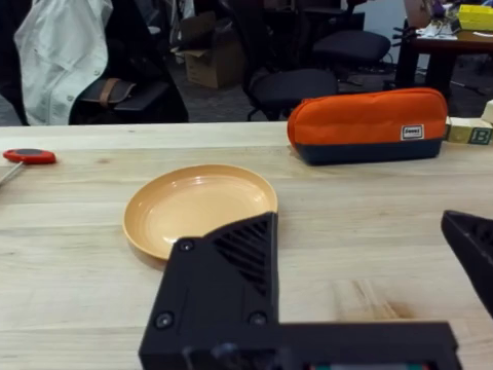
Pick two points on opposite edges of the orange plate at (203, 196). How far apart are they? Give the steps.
True size ≈ 17.6 cm
Edge pixels: (125, 234), (259, 176)
Size in pixels = √((259 − 125)² + (234 − 176)²) = 146 px
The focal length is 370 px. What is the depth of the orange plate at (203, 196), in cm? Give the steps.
Depth = focal length × true size / size in pixels = 370 × 17.6 / 146 = 44.6 cm
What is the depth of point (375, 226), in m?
0.440
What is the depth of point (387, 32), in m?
2.641
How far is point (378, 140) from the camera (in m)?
0.532
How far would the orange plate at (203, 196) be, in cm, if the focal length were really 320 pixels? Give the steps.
Depth = focal length × true size / size in pixels = 320 × 17.6 / 146 = 38.6 cm
